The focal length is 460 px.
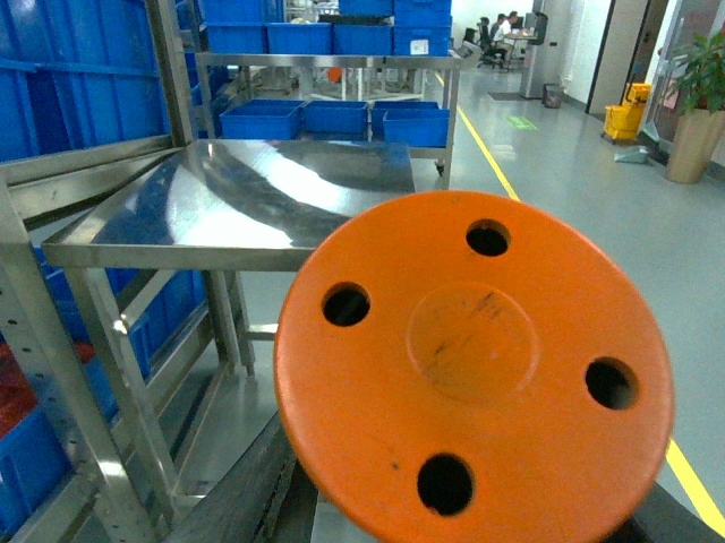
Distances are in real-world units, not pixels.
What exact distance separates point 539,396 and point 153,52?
1250 mm

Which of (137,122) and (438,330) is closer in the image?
(438,330)

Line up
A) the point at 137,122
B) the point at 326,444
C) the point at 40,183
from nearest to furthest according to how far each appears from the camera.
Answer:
the point at 326,444
the point at 40,183
the point at 137,122

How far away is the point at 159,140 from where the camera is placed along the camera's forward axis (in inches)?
42.54

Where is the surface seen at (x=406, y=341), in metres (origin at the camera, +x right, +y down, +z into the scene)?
(0.006, 0.010, 0.078)

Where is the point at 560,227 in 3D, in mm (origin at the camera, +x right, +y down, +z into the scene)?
(35, -10, 85)

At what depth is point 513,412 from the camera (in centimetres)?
7.3

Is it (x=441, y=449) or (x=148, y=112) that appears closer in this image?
(x=441, y=449)

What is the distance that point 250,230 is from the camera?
0.695 m

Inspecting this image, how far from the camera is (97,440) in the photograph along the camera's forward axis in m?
0.777

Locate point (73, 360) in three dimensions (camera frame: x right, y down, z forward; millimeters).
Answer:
(-467, 124, 709)

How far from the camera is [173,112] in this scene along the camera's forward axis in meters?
1.086

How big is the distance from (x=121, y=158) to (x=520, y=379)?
1.044 metres

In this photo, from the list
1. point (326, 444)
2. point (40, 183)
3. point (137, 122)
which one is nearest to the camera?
point (326, 444)

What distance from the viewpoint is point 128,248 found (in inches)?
25.06

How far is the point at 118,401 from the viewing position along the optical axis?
0.799 meters

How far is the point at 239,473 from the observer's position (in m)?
0.075

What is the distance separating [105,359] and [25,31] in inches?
23.10

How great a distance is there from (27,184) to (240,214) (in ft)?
0.954

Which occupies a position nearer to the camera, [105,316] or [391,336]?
[391,336]

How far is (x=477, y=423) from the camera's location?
0.072 metres

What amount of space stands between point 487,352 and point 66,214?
877 millimetres
